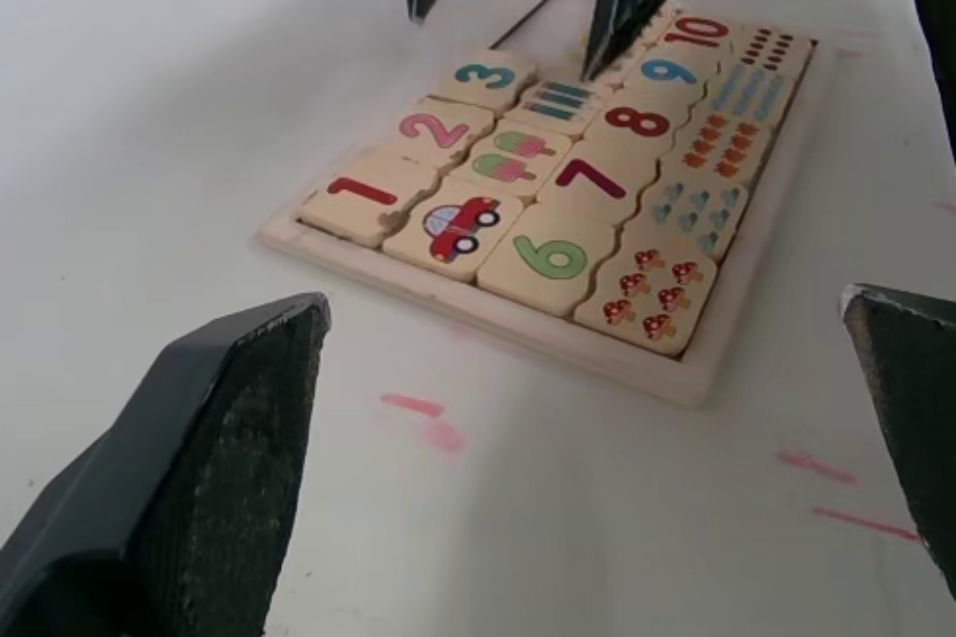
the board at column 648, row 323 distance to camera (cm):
19
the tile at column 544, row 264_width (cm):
3
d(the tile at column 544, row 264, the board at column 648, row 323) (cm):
3
